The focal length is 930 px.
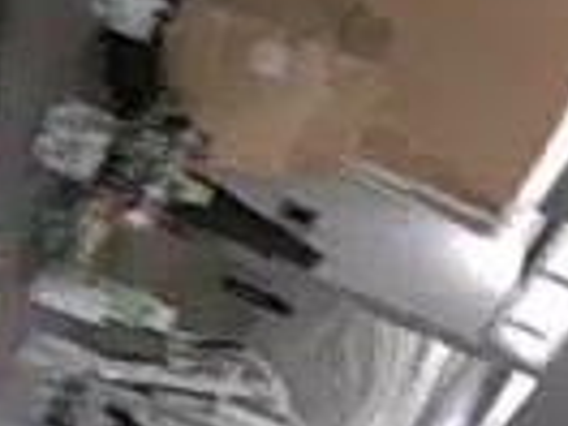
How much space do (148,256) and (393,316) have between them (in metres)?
1.21

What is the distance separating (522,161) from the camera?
3369 millimetres

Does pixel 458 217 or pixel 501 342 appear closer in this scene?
pixel 458 217

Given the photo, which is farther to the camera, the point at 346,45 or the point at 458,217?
the point at 458,217

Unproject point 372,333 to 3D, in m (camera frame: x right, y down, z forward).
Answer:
(0.448, 0.607, 4.620)

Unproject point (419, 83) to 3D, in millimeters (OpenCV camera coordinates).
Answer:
(478, -443, 3288)

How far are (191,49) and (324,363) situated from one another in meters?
3.45

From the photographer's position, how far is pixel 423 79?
327.7 centimetres

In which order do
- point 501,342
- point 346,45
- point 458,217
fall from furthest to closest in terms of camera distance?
point 501,342 → point 458,217 → point 346,45

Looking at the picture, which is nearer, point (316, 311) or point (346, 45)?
point (346, 45)

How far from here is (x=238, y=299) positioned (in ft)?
14.96

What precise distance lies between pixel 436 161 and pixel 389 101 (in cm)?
29.8

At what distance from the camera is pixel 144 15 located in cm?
117.4

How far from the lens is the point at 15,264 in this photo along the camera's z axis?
1.21 m

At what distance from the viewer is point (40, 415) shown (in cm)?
369.5

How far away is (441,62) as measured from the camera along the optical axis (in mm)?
3220

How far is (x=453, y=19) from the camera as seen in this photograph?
3.11 m

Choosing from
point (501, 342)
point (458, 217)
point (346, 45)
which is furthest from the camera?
point (501, 342)

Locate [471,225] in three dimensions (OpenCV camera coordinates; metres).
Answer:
(0.734, 0.053, 3.610)

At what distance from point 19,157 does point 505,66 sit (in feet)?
7.81

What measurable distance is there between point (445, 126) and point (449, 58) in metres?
0.28

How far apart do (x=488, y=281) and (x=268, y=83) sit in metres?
4.45

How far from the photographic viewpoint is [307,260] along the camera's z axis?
508.1 cm
